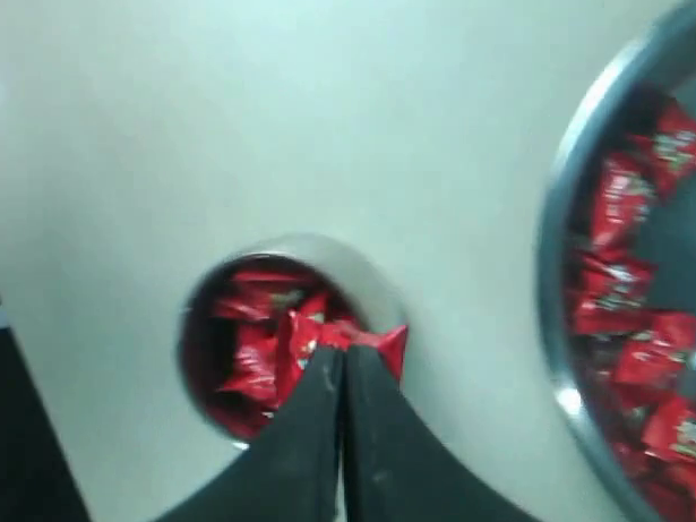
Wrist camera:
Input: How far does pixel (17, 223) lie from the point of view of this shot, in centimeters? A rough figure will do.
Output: approx. 29 centimeters
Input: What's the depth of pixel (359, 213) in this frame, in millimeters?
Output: approx. 250 millimeters
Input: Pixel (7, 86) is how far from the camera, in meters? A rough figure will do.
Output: approx. 0.28 meters
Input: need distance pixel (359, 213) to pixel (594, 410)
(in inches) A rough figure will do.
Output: approx. 5 inches
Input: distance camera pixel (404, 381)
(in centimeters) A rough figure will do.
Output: approx. 25 centimeters
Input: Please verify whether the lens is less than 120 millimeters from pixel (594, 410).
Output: no
